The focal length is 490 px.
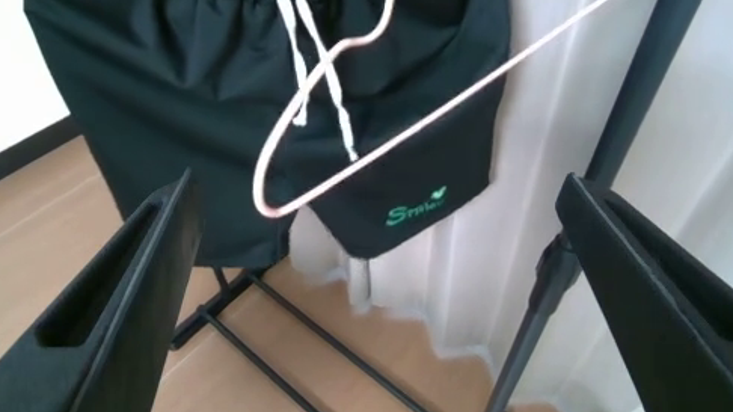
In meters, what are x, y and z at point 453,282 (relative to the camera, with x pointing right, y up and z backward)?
(0.190, -0.171, -1.083)

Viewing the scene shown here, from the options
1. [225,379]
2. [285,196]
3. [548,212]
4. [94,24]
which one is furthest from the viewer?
[225,379]

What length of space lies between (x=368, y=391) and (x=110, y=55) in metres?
1.043

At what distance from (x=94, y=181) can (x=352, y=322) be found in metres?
1.133

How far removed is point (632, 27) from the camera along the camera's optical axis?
585 mm

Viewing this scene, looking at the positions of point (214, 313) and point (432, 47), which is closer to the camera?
point (432, 47)

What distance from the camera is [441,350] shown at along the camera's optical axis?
130.2 centimetres

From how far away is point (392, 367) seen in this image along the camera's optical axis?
4.259 feet

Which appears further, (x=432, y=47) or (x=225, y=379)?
(x=225, y=379)

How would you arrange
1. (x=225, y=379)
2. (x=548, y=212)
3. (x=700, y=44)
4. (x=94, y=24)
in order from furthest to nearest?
(x=225, y=379) → (x=548, y=212) → (x=700, y=44) → (x=94, y=24)

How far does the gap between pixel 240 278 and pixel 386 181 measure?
0.886 meters

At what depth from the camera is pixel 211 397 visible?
4.014ft

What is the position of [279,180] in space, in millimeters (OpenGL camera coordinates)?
(-116, 33, -643)

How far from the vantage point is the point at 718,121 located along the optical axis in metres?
0.597

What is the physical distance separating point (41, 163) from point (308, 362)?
137.7 centimetres

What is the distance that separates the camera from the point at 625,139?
357mm

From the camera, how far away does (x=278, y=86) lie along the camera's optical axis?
51.4 centimetres

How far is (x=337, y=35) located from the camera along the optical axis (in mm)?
525

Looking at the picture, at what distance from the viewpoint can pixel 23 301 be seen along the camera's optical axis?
1396 millimetres

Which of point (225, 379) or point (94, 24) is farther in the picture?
point (225, 379)

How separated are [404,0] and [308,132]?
18.2 cm

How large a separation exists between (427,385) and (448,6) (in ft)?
3.250

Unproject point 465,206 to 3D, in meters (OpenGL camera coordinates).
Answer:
(0.182, -0.001, -0.915)
